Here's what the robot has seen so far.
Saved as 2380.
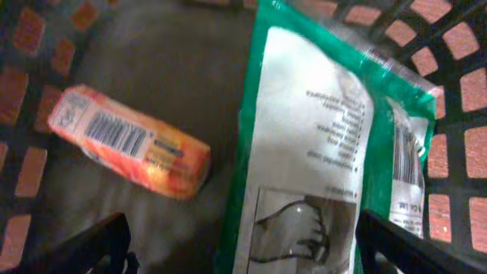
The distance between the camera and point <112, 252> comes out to 8.3 centimetres.
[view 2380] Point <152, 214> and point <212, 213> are 3.8 centimetres apart.
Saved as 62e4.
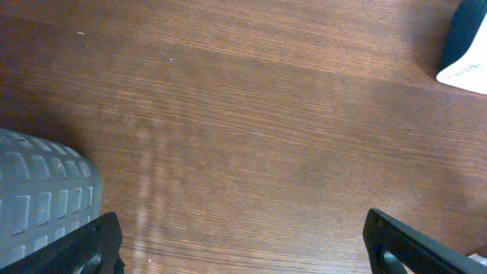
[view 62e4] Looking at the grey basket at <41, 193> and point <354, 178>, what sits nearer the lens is the grey basket at <41, 193>.
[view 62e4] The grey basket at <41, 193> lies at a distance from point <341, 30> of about 38.3 centimetres.
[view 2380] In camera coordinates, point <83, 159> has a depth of 15.7 centimetres.
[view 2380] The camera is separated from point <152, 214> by 15.6 centimetres.
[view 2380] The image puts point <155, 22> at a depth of 17.6 centimetres.
